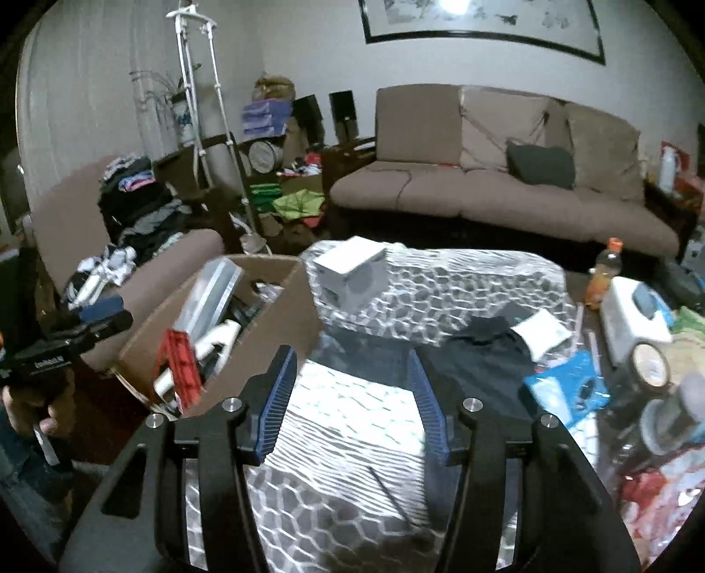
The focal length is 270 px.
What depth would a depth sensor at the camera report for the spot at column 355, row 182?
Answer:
123.6 cm.
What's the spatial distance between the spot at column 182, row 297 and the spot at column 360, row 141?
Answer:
Straight line: 137.9 cm.
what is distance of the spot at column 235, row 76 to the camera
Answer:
140.7 cm or so.
